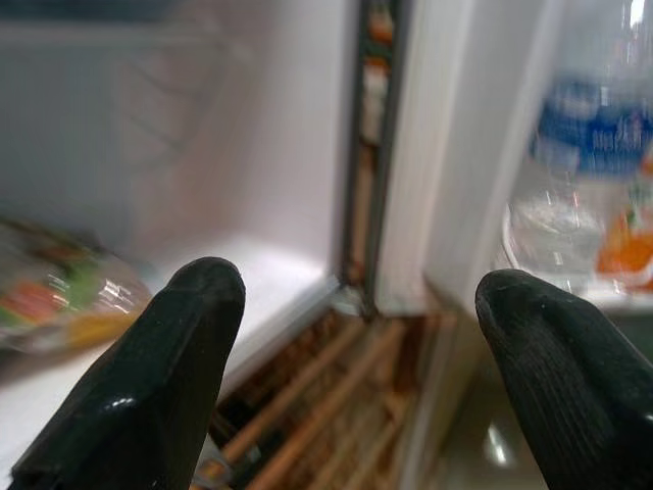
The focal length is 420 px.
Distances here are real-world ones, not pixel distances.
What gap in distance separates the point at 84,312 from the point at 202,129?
20.1cm

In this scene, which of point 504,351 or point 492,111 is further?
point 492,111

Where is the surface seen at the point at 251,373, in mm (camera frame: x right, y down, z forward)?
(-57, 91, 295)

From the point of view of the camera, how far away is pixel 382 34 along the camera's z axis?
268 millimetres

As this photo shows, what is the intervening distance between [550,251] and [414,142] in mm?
114

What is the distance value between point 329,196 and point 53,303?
19.7 centimetres

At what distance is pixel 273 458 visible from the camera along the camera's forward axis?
25.2 cm

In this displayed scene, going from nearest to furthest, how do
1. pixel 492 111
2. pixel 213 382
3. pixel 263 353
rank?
1. pixel 213 382
2. pixel 492 111
3. pixel 263 353

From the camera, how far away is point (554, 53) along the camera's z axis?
0.21m

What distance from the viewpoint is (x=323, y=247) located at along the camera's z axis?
35.7 cm

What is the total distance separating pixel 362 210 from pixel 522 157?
0.13 metres

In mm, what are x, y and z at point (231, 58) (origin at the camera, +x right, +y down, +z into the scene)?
(-79, -148, 327)

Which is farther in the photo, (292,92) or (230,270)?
(292,92)

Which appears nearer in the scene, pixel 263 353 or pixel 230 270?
pixel 230 270

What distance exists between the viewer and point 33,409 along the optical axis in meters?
0.22

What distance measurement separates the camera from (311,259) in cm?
36.4

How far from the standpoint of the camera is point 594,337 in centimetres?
6.5

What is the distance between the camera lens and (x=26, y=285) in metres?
0.23

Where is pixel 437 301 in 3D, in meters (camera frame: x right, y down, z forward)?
(0.079, 0.042, 0.312)

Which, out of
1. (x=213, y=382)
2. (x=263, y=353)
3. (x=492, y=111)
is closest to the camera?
(x=213, y=382)

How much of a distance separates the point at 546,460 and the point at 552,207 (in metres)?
0.21

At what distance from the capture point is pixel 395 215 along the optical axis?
0.31 m

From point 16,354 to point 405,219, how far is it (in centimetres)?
26.2
